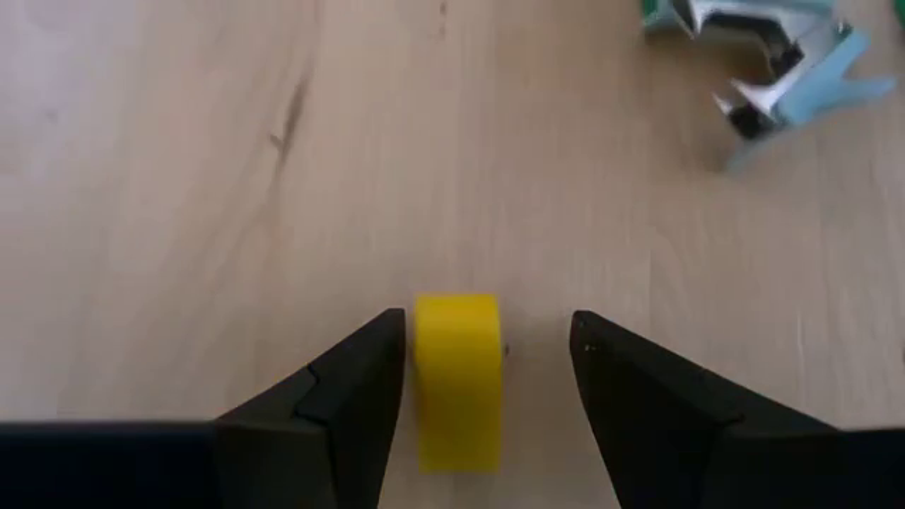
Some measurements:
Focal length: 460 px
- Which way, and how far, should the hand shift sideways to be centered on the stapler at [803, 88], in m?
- right: 0.073m
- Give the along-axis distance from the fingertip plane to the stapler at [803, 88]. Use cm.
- around 1.9cm
